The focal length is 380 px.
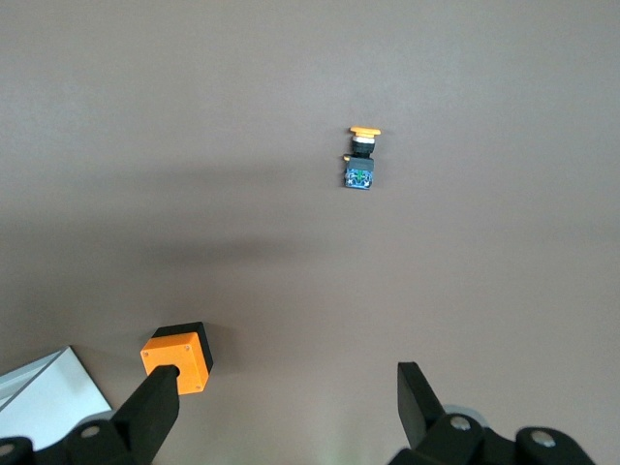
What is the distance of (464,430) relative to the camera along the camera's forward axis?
10.0 cm

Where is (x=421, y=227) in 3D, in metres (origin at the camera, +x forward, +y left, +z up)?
(0.526, -0.153, 0.010)

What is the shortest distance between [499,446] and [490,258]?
0.483 m

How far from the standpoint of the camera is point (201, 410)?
1.991ft

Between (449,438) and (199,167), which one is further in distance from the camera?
(199,167)

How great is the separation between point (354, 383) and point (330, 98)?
429 mm

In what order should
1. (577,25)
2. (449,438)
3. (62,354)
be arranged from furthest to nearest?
(62,354)
(577,25)
(449,438)

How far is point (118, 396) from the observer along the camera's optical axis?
0.597 m

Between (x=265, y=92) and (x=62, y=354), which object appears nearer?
(x=265, y=92)

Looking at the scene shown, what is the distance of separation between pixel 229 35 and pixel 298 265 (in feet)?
1.027

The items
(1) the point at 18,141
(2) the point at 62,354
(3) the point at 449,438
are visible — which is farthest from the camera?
(2) the point at 62,354

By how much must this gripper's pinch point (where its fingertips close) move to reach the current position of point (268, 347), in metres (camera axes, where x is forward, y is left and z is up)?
(0.412, 0.056, -0.114)

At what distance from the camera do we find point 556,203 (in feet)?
1.697

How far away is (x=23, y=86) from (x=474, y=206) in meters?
0.611

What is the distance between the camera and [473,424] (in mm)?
102

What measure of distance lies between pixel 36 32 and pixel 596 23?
0.685 m

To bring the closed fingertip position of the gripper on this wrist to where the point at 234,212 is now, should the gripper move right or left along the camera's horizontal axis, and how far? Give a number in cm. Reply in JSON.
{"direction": "left", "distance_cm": 9.6}

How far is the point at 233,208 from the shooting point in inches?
20.36

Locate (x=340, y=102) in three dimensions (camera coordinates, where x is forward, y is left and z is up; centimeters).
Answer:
(48.0, -3.6, 16.9)

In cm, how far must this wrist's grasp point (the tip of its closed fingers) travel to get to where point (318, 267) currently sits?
37.8

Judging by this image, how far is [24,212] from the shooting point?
1.691 feet

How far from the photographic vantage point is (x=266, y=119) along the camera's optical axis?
48.6 cm

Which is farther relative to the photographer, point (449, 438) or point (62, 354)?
point (62, 354)

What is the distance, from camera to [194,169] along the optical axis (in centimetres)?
50.2

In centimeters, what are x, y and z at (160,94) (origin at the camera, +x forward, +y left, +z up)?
(47.6, 19.4, 17.8)

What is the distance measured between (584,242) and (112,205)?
66.8 centimetres

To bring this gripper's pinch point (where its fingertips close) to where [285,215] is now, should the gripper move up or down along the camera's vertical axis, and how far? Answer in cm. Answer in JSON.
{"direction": "up", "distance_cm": 8.5}
